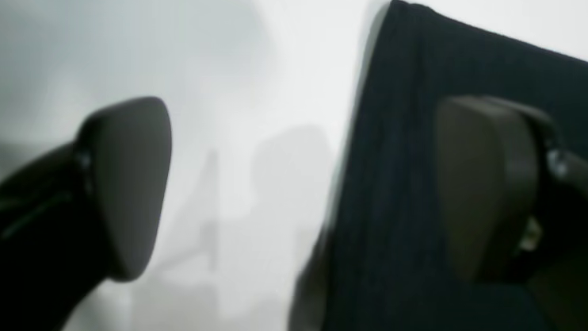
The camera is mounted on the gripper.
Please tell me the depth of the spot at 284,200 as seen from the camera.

The range from the camera to the spot at 284,200 is 0.18 m.

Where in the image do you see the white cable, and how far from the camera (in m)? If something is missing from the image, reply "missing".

missing

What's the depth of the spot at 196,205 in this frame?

The distance between the lens and the spot at 196,205 is 0.18 m.

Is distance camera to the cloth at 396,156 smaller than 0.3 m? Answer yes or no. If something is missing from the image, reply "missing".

Yes.

